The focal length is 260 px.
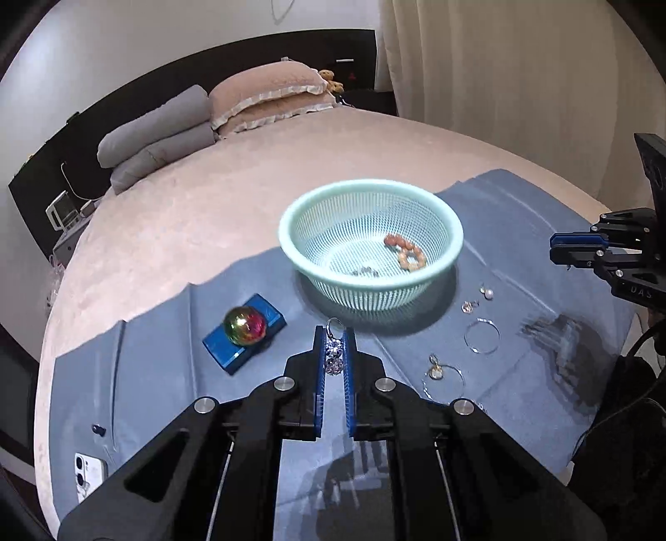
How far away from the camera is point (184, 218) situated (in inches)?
20.03

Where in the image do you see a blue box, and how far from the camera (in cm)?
(233, 350), 24.8 cm

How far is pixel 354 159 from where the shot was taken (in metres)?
0.60

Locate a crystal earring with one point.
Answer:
(334, 354)

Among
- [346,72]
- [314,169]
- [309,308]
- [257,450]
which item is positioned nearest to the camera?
[257,450]

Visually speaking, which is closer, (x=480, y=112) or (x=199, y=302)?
(x=199, y=302)

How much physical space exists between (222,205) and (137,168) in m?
0.85

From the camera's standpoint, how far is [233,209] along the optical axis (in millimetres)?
489

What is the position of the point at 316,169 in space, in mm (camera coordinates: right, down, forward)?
(-37, -241, 576)

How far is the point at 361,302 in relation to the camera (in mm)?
254

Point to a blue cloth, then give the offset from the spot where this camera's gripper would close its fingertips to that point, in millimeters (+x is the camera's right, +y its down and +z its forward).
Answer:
(158, 375), offset (-214, 93, 114)

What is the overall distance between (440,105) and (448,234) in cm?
142.3

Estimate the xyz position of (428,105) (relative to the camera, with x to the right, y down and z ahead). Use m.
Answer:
(0.593, -1.031, 1.265)

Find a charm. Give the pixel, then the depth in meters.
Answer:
(435, 371), 0.225 meters

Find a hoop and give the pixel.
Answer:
[482,336]

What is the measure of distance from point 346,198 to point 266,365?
0.25m

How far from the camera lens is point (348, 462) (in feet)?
0.57

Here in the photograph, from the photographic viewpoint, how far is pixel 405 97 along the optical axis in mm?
1360

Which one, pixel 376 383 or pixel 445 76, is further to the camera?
pixel 445 76

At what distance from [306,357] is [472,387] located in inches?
7.85

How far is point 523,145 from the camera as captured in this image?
0.88 m

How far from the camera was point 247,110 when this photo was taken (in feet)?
3.56

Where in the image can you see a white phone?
(88,472)
